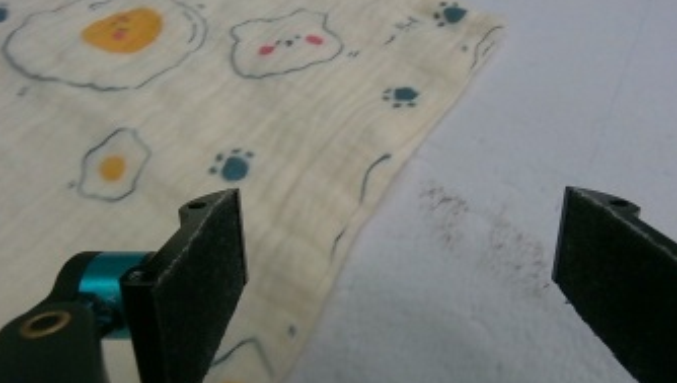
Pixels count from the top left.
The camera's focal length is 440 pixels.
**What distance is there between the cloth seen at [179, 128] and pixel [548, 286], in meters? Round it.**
0.15 meters

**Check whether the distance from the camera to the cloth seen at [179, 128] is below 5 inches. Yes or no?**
no

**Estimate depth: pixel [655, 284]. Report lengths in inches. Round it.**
Depth: 3 inches.

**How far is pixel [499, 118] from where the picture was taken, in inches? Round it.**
The depth is 7 inches.

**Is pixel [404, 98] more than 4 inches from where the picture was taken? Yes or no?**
yes

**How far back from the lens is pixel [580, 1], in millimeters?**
It's roughly 230 millimeters from the lens.

